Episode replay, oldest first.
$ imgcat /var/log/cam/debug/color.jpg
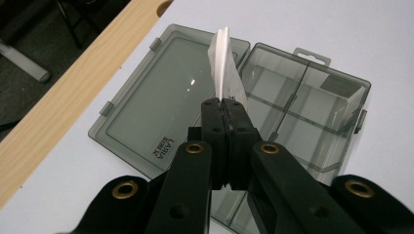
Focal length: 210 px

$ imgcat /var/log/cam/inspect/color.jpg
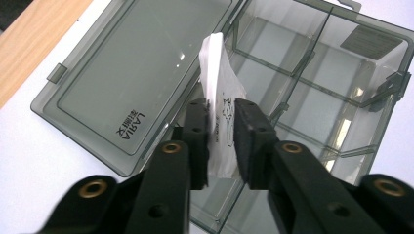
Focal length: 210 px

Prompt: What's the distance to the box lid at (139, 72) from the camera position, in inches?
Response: Roughly 8.0 inches.

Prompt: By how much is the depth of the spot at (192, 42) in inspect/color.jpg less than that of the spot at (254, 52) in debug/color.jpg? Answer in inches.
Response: 1.9 inches.

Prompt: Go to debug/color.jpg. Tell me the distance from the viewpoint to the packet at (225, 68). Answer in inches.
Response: Roughly 4.9 inches.

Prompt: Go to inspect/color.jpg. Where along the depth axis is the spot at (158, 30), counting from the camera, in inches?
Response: Roughly 8.5 inches.

